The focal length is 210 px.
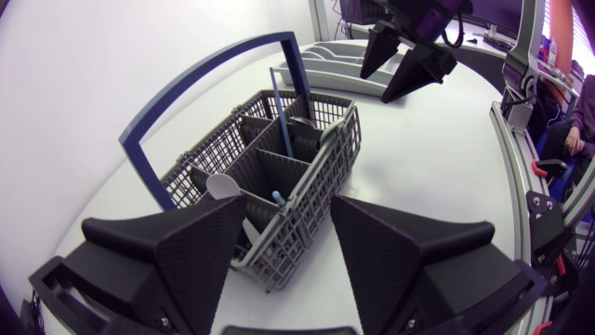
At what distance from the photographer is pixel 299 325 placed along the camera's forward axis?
16.8cm

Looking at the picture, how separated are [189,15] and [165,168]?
0.538 metres

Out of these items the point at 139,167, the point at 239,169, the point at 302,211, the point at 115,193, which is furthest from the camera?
the point at 115,193

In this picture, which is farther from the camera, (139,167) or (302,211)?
(302,211)

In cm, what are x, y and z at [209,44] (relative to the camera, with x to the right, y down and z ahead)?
(-29.7, -40.3, 68.0)

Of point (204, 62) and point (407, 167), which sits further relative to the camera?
point (407, 167)

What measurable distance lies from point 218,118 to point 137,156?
1.426ft

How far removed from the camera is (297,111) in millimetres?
276

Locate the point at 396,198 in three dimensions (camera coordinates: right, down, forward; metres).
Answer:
(0.149, 0.065, 0.260)

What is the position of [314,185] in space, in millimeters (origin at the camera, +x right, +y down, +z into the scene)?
(23, 30, 185)

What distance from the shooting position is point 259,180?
24.0 cm

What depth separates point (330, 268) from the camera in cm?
21.3

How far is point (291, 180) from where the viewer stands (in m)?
0.226

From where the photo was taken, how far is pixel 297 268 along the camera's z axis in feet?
0.713

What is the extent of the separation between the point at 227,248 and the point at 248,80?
2.214 ft

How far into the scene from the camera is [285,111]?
0.832ft

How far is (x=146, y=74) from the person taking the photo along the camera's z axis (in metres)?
0.511

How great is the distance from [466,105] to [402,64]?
0.346 meters

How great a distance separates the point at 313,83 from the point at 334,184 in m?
0.359

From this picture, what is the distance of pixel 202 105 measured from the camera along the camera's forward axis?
0.618m

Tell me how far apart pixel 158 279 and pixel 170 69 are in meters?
0.716

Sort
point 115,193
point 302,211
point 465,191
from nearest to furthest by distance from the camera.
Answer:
point 302,211 < point 465,191 < point 115,193

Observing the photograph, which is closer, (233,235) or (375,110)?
(233,235)
